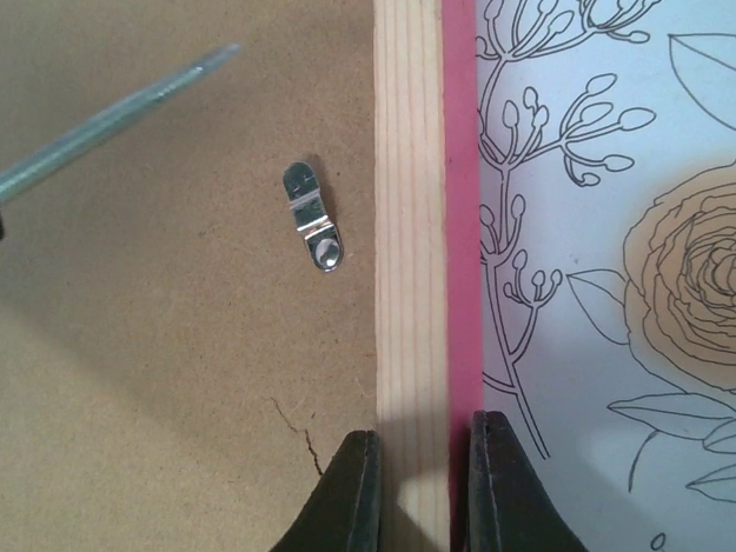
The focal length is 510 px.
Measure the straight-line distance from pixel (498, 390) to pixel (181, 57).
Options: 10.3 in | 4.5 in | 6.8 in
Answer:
4.5 in
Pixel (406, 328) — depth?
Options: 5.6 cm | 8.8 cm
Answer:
8.8 cm
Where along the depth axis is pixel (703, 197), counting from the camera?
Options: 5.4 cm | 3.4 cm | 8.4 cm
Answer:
8.4 cm
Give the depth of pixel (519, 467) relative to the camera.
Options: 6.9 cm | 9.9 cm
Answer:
6.9 cm
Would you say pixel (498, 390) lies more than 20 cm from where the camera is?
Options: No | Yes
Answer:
No
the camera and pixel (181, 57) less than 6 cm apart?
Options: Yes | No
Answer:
No
